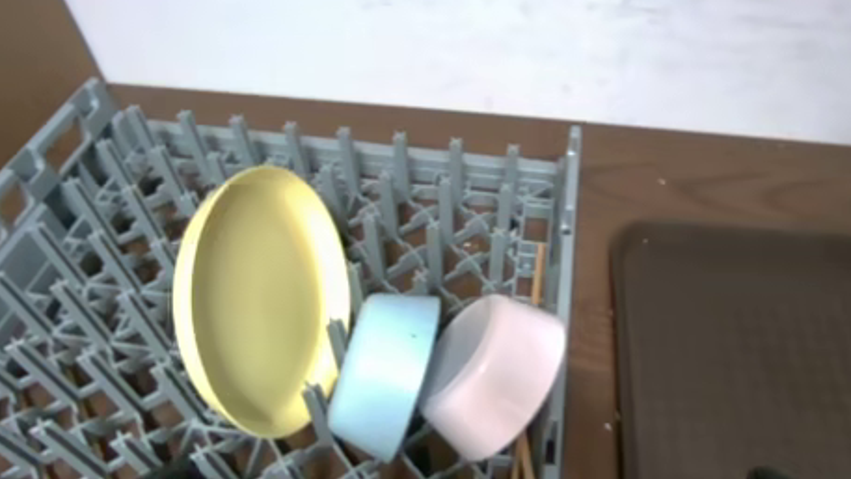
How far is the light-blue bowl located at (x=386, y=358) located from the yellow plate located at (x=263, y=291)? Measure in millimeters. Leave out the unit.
120
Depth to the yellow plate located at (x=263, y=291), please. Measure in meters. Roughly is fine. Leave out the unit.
0.43
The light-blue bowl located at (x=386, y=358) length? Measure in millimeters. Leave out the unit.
99
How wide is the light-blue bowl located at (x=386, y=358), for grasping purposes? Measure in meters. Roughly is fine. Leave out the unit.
0.05
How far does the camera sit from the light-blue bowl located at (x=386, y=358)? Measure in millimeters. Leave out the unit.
368
